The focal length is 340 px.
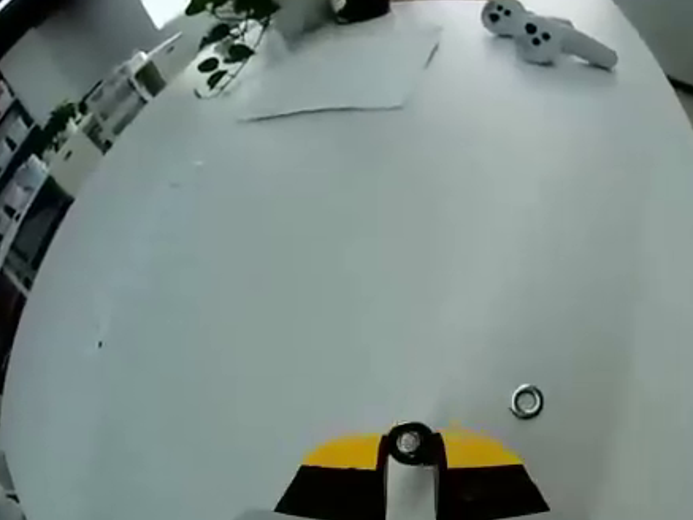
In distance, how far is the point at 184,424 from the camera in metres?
0.22

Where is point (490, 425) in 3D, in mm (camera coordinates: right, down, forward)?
(76, 90, 153)

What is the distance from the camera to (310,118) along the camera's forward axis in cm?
36.8

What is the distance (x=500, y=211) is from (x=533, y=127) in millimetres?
107

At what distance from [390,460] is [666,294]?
207mm

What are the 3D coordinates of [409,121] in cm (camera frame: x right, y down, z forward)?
(5.7, -13.6, 30.4)

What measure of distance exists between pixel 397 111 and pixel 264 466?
13.06 inches

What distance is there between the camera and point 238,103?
1.556 ft

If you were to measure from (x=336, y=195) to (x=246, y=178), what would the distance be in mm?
125

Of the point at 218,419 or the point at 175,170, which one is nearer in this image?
the point at 218,419

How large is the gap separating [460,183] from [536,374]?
0.501ft

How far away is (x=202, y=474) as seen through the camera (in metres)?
0.20

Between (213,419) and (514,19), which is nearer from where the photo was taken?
(213,419)

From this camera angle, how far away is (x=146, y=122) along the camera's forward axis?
68.2 centimetres

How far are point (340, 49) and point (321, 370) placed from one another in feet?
1.59

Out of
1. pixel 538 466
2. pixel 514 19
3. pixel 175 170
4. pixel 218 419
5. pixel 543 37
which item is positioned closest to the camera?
pixel 538 466

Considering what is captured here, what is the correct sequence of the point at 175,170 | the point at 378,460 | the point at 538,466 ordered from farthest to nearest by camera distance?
the point at 175,170 → the point at 538,466 → the point at 378,460

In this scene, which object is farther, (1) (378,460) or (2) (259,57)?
(2) (259,57)

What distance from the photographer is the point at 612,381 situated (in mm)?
136

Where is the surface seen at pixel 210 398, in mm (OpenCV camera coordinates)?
(-108, 101, 225)

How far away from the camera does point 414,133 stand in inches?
11.46

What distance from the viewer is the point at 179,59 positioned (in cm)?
220.2

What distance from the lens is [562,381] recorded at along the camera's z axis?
14.9 cm
